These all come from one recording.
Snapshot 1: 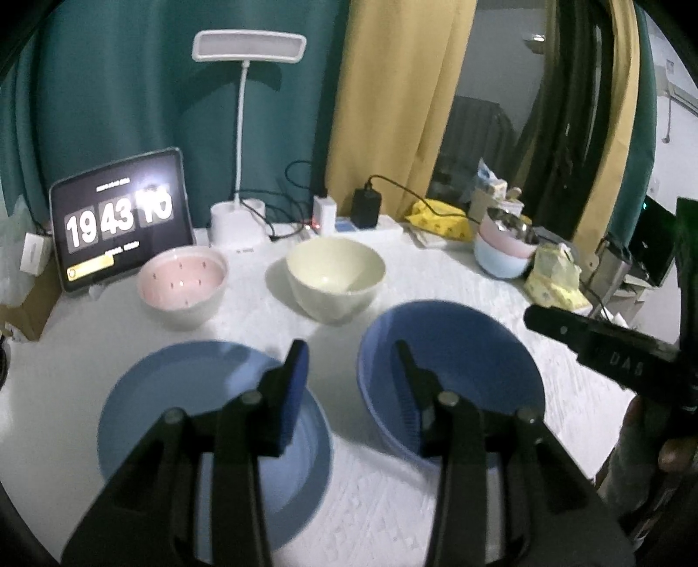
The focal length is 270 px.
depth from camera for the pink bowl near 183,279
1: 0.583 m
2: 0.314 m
2

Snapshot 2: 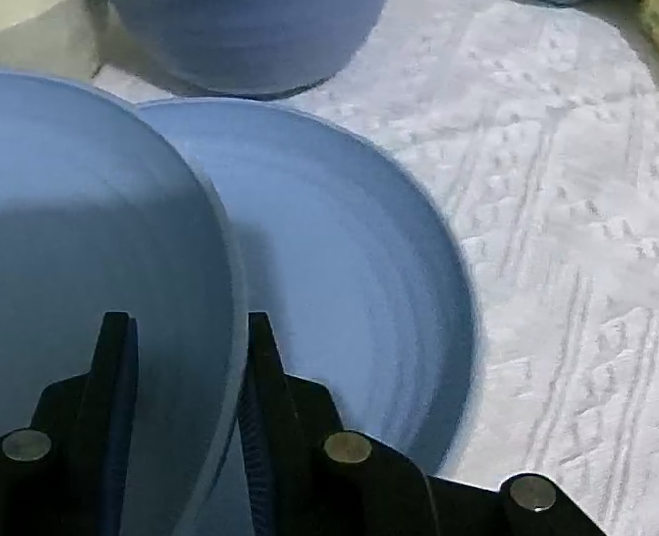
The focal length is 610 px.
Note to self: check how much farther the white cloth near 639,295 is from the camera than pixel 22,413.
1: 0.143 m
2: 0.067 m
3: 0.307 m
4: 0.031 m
2

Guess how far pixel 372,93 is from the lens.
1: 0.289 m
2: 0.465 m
1

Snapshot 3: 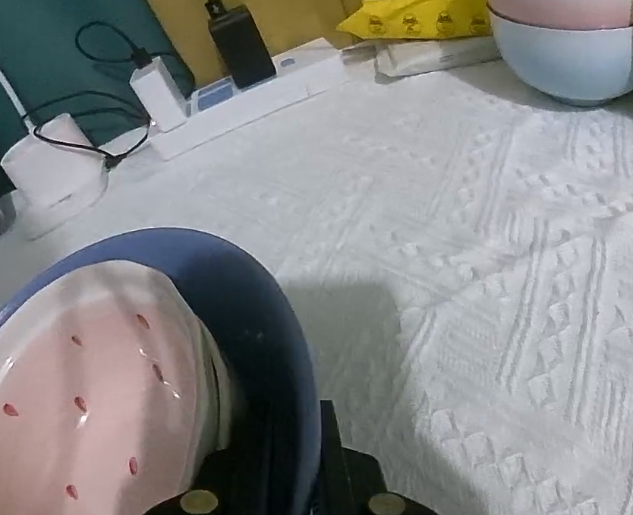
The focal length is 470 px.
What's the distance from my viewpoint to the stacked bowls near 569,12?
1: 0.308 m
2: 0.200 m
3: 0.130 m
2

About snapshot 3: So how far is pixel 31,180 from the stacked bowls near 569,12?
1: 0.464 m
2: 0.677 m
1

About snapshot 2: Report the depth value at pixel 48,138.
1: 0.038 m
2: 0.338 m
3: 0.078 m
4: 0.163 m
4

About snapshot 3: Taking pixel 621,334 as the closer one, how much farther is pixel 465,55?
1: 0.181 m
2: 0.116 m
1

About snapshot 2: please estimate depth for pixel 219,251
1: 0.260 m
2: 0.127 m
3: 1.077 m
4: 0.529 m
2

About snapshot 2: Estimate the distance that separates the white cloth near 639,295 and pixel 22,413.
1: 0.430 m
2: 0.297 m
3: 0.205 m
3

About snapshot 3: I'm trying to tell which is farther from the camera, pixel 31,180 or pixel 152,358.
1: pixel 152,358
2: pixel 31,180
2

